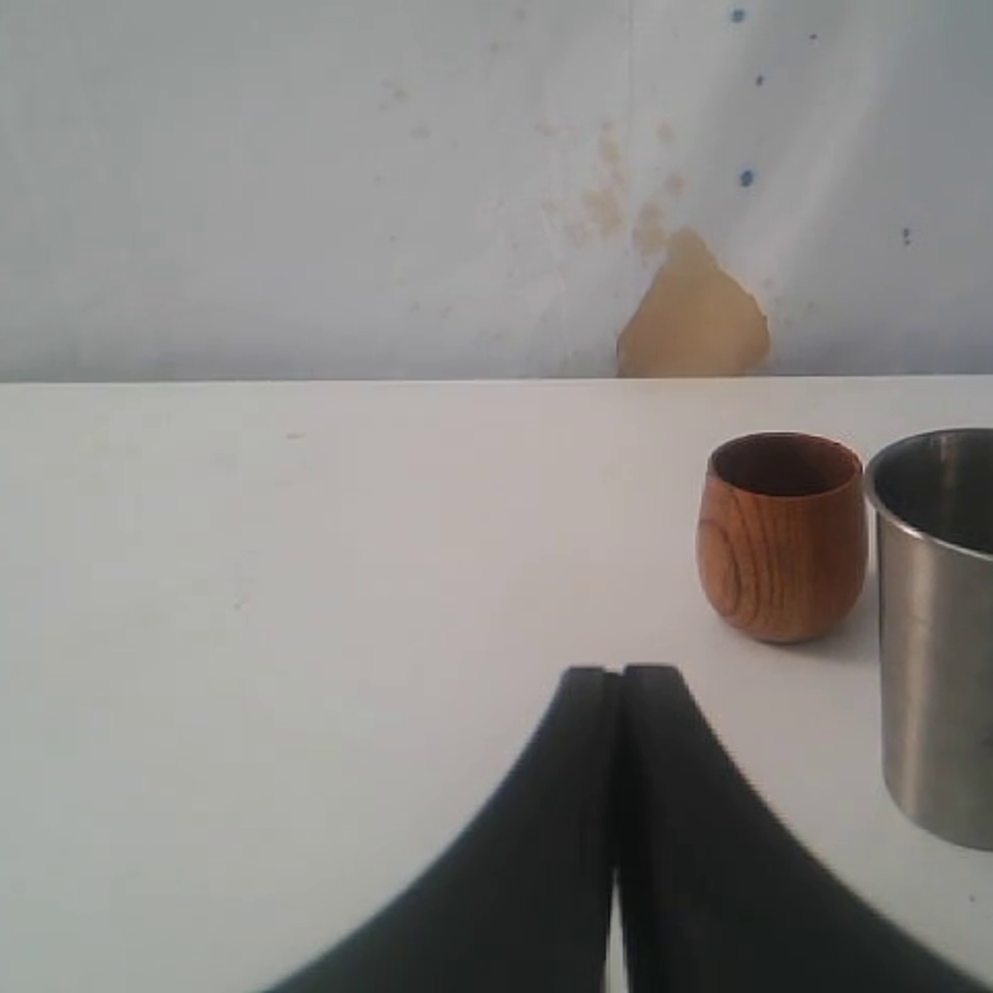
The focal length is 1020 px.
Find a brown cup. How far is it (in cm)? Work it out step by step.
Location: (783, 532)
Edge pixels: (783, 433), (783, 642)
Size in the image = 642 - 433 = 209 px
True size ≈ 9.1 cm
Distance from the camera = focal length * true size / size in the image = 1020 * 9.1 / 209 = 44.4 cm
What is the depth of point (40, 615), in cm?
48.1
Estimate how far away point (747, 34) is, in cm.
64.7
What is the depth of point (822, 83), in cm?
65.9
